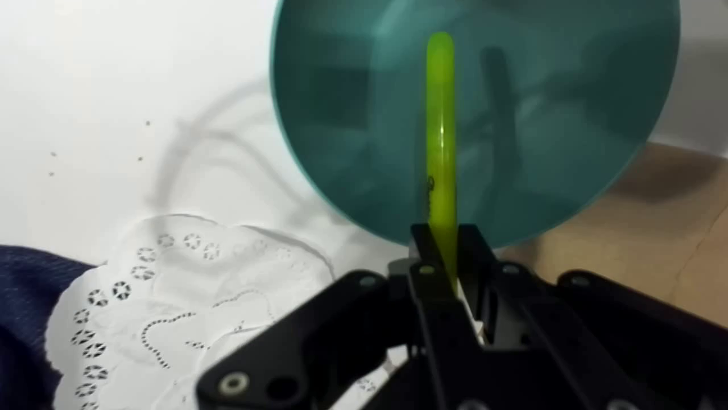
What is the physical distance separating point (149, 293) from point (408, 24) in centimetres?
25.5

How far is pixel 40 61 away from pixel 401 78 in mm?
202

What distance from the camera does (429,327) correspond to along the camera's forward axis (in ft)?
0.306

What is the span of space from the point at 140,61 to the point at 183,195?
0.278 ft

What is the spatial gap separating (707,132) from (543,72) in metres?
0.116

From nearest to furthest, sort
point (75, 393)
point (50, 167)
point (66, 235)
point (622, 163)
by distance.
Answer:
point (622, 163) → point (50, 167) → point (66, 235) → point (75, 393)

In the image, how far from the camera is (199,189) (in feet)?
0.897

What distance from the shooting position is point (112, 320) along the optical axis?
307 millimetres

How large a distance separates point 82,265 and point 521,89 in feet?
1.051

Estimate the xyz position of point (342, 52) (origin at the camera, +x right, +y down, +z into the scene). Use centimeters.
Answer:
(-1.3, -7.9, 21.5)

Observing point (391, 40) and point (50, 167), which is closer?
point (391, 40)

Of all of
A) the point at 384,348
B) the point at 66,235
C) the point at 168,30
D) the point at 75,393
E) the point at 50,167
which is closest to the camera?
the point at 384,348

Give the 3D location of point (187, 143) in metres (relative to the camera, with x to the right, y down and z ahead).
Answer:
(-0.111, -0.039, 0.258)

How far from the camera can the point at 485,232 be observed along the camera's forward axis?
0.233 m

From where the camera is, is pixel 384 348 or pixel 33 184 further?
pixel 33 184

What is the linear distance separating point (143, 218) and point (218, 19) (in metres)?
0.144

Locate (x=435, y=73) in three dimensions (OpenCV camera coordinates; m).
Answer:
(0.025, -0.049, 0.152)

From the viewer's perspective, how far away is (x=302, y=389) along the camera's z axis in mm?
85

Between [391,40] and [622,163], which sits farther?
[391,40]

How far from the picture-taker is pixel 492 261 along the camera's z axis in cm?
13.5

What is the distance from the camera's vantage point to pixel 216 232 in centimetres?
28.8

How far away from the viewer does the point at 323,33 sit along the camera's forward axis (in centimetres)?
19.8

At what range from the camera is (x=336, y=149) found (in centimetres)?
22.1
